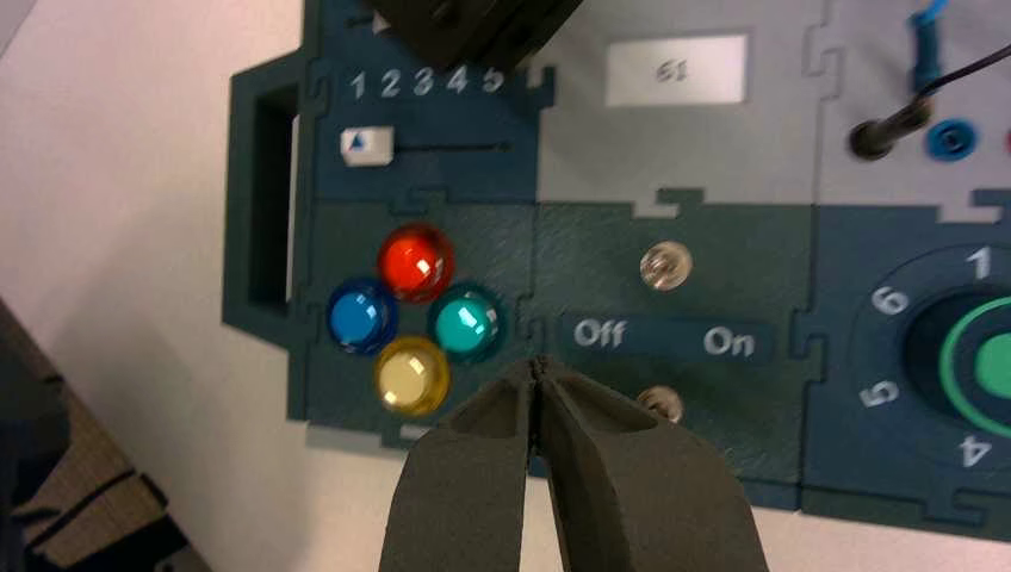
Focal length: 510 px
**I need the top switch at the white slider. Do I move it left or right in the picture?**
Left.

**Quick check: is the white slider less than 0.4 inches wide?**
No.

**The white slider remains still. In the picture, must the top switch travel down or up to get to it?**
Up.

